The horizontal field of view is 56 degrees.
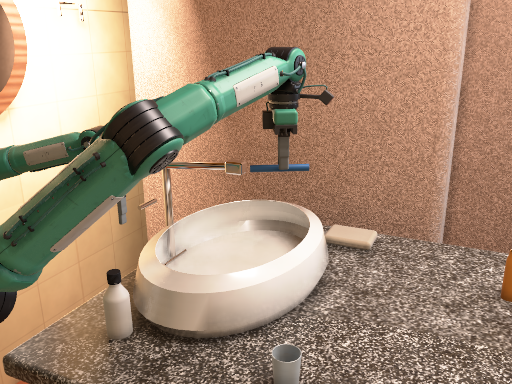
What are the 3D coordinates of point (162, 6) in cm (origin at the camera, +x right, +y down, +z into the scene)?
(-43.6, -86.4, 225.8)

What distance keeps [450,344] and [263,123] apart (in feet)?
2.412

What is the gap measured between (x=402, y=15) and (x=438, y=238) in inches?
36.07

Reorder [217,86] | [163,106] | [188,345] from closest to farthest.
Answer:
[163,106] < [217,86] < [188,345]

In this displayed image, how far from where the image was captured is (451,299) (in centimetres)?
142.3

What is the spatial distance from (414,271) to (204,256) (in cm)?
71.2

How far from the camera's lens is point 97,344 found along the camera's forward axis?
123.3 cm

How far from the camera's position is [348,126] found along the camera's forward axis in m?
2.045

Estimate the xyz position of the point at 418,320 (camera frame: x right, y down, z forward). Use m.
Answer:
(0.443, 0.350, 1.321)

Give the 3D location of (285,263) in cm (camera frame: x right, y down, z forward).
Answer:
(8.2, 19.9, 134.6)

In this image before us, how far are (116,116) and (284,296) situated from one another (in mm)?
761

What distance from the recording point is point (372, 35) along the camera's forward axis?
190.2 cm

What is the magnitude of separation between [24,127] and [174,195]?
2.555ft

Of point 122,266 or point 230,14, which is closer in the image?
point 230,14

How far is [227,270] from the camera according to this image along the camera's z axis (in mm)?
1603

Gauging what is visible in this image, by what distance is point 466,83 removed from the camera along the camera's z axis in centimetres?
200.8

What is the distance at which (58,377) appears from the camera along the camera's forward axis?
1120mm

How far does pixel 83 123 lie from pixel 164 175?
1.212 metres

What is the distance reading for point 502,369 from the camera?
1.125 meters

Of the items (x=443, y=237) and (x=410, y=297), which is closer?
(x=410, y=297)

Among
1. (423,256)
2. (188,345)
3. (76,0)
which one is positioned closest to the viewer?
(188,345)

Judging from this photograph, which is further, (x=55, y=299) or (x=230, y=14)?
(x=55, y=299)

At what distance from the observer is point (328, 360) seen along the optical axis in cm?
116.3
